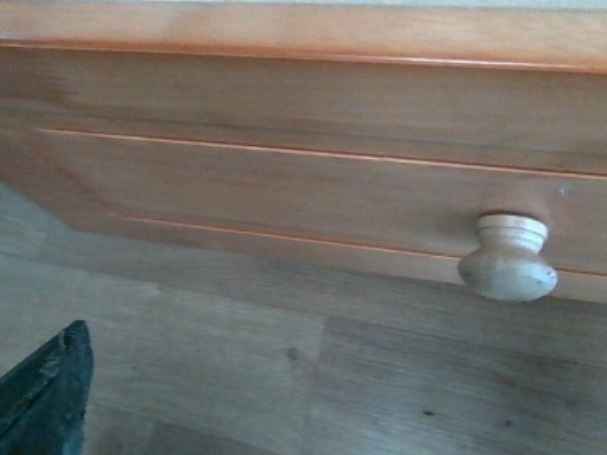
To fit around the round knob, the fingers should spread 2.0 centimeters.
Measured from the camera, the round knob is 16.3 centimeters away.
